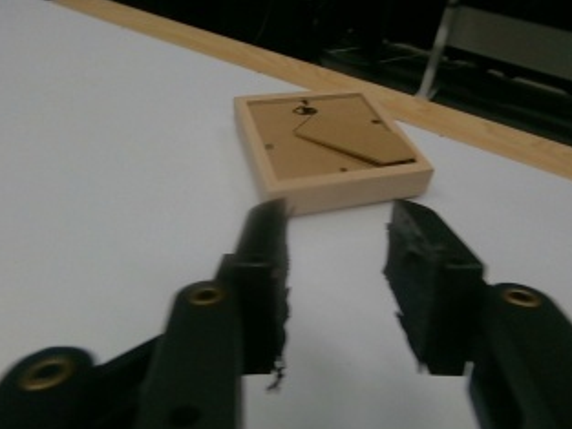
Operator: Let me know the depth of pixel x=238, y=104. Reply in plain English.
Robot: Pixel x=238, y=104 has a depth from the camera of 320 mm.
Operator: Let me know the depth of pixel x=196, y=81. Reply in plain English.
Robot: Pixel x=196, y=81 has a depth from the camera of 408 mm.
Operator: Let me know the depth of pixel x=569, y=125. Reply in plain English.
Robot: Pixel x=569, y=125 has a depth from the camera of 1626 mm.
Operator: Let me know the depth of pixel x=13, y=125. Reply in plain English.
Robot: Pixel x=13, y=125 has a depth from the camera of 335 mm.
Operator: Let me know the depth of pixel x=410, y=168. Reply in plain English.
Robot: Pixel x=410, y=168 has a depth from the camera of 273 mm.
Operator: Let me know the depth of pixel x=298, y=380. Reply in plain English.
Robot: Pixel x=298, y=380 has a depth from the camera of 196 mm.
